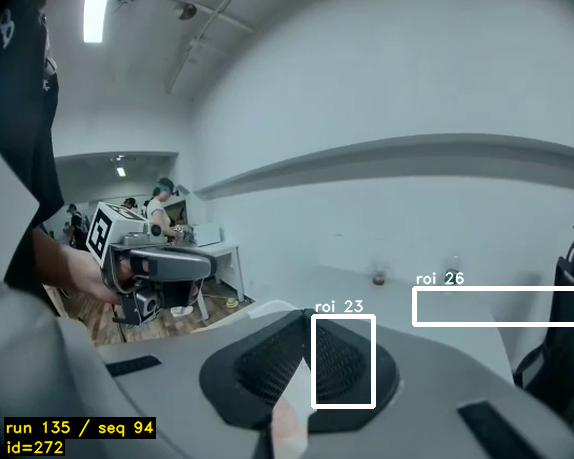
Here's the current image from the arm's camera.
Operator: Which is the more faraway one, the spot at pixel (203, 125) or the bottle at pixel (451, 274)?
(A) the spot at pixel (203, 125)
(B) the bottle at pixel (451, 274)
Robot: (A) the spot at pixel (203, 125)
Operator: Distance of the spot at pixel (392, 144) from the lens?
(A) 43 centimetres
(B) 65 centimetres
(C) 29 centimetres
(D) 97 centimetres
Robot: (B) 65 centimetres
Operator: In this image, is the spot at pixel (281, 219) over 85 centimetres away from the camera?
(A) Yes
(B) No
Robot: (A) Yes
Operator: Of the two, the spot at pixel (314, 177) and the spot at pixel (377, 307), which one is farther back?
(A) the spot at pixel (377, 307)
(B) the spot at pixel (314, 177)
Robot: (B) the spot at pixel (314, 177)
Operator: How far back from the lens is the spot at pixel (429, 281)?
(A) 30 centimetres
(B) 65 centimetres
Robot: (B) 65 centimetres
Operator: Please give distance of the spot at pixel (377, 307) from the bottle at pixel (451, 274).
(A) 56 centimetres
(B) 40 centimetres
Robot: (B) 40 centimetres
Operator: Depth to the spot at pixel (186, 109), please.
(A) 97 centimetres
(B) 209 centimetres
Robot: (B) 209 centimetres
